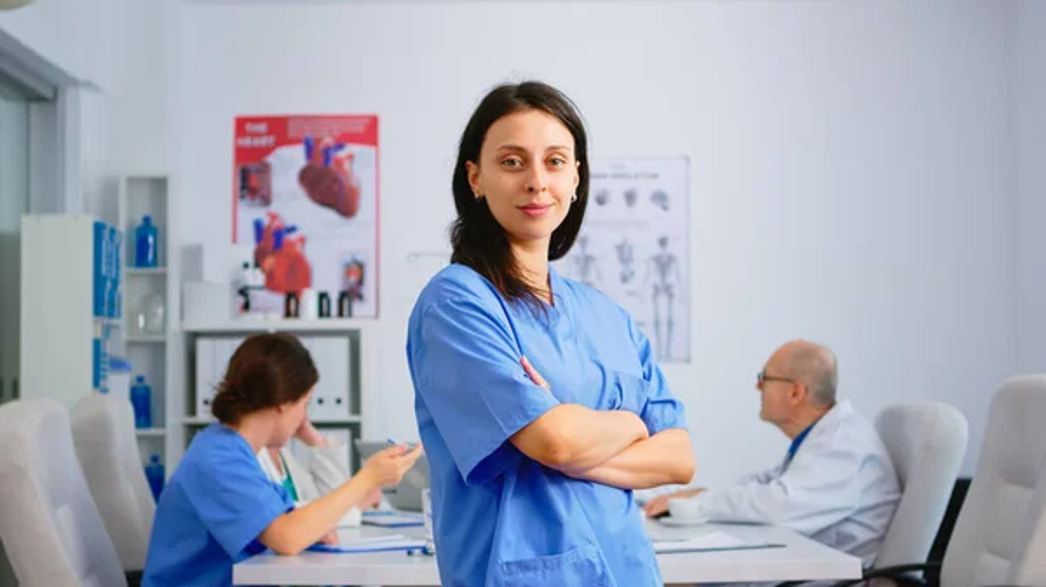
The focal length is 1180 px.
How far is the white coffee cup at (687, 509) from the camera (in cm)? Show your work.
Opposite edges: (668, 519), (706, 517)
True size: about 10.1 cm
Size in the image = sqrt((706 - 668)^2 + (519 - 517)^2) = 38 px
Distance = focal length * true size / size in the image = 1180 * 10.1 / 38 = 313.6 cm
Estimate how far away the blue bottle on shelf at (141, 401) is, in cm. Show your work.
Opposite edges: (140, 374), (141, 428)
True size: about 23.3 cm
Size in the image = sqrt((141 - 140)^2 + (428 - 374)^2) = 54 px
Distance = focal length * true size / size in the image = 1180 * 23.3 / 54 = 509.1 cm
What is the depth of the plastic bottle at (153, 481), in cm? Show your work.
Opposite edges: (153, 453), (157, 503)
True size: about 21.3 cm
Size in the image = sqrt((157 - 153)^2 + (503 - 453)^2) = 50 px
Distance = focal length * true size / size in the image = 1180 * 21.3 / 50 = 502.7 cm
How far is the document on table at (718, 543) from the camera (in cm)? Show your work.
Opposite edges: (654, 549), (782, 542)
True size: about 28.4 cm
Size in the image = sqrt((782 - 654)^2 + (549 - 542)^2) = 128 px
Distance = focal length * true size / size in the image = 1180 * 28.4 / 128 = 261.8 cm
